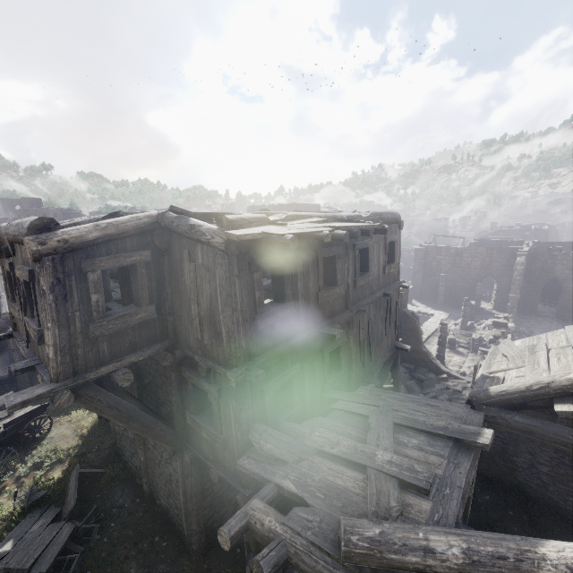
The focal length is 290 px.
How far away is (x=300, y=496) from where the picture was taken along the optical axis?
462 centimetres

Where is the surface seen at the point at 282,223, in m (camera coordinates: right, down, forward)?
(-0.08, -1.27, 5.78)

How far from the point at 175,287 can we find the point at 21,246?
311 centimetres

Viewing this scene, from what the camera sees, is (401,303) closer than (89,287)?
No

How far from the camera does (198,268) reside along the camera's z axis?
19.6ft

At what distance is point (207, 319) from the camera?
230 inches

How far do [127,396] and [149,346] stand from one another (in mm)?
2213

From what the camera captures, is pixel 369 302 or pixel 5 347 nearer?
pixel 369 302

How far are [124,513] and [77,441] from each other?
13.4ft

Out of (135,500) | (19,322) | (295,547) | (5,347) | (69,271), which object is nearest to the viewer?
(295,547)

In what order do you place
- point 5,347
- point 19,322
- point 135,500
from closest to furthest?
point 19,322 < point 135,500 < point 5,347

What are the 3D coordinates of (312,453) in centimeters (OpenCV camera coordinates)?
(49, 322, 552)

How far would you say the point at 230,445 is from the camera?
631 cm

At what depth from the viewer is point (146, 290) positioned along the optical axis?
252 inches

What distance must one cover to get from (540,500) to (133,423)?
13689 millimetres

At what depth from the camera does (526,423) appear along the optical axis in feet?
19.2

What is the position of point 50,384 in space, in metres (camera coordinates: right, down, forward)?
(-4.36, 1.81, 5.29)

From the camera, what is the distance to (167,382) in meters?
7.25

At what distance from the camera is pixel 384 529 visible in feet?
11.1

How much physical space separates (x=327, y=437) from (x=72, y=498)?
869 centimetres

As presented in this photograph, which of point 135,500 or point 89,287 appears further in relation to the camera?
point 135,500

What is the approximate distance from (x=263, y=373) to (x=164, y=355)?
248 centimetres

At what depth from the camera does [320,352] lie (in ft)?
26.3
